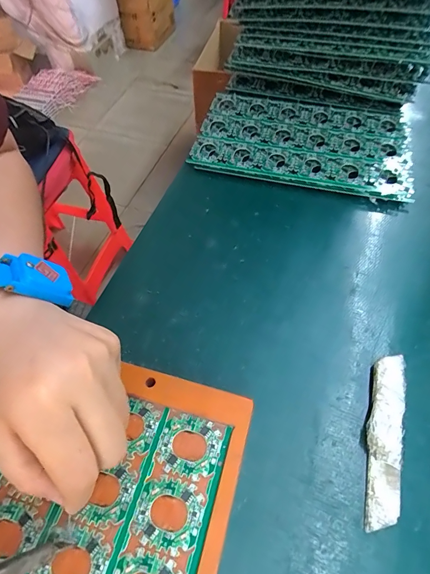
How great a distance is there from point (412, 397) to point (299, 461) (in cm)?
8.5

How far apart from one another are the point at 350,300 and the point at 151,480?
7.24 inches

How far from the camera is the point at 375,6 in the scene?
31.1 centimetres

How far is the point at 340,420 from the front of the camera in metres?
0.218

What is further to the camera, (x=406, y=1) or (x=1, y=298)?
(x=406, y=1)

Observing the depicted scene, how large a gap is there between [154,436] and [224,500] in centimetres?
5.2

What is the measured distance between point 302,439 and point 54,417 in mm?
143

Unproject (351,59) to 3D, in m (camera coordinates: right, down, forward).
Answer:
(0.138, -0.229, 0.350)

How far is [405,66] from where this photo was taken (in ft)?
1.162

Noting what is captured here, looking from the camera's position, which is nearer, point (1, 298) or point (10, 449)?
point (10, 449)

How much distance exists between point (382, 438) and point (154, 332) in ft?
0.529

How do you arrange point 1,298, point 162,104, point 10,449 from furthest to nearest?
1. point 162,104
2. point 1,298
3. point 10,449

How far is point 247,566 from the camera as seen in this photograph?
181 mm

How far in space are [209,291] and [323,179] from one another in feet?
0.521

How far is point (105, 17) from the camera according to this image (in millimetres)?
1660

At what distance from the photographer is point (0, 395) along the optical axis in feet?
0.481

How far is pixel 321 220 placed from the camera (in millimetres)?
307

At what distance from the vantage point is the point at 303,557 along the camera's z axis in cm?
18.2

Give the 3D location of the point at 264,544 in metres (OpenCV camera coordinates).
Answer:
(0.026, 0.138, 0.185)

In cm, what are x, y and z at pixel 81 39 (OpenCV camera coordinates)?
(-63.4, -118.0, 165.2)

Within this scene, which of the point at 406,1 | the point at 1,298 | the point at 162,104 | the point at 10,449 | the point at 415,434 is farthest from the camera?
the point at 162,104

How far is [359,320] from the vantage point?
0.837 feet

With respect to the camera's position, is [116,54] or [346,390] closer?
[346,390]
